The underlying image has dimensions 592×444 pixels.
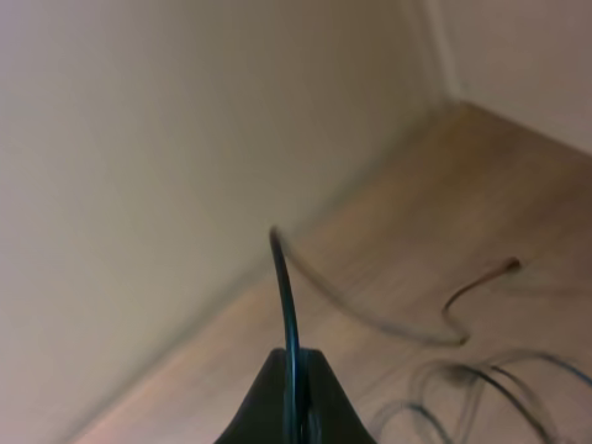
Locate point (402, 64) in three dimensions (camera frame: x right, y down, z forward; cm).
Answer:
(15.0, -22.1, 55.8)

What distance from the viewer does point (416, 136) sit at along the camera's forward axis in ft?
1.880

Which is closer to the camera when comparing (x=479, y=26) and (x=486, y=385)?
(x=486, y=385)

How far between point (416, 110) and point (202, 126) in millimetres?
324

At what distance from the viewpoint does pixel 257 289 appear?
1.874 ft

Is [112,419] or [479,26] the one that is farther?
[112,419]

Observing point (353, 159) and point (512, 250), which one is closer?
point (512, 250)

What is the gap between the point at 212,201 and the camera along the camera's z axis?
53.1 cm

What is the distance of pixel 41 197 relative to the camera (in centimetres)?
41.9

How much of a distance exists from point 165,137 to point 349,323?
0.303 metres

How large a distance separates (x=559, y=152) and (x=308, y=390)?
503mm

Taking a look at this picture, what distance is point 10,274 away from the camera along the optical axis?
44.7 centimetres

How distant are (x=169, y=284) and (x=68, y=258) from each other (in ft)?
0.462

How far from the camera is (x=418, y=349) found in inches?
16.63

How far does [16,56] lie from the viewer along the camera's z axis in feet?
1.132

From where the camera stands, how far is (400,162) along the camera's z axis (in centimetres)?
56.2

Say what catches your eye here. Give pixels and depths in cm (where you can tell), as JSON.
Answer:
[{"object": "held cable", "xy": [287, 296]}, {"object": "pale wall", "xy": [93, 185], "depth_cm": 43.9}]

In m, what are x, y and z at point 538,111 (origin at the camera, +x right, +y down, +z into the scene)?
(0.285, -0.130, 0.464)
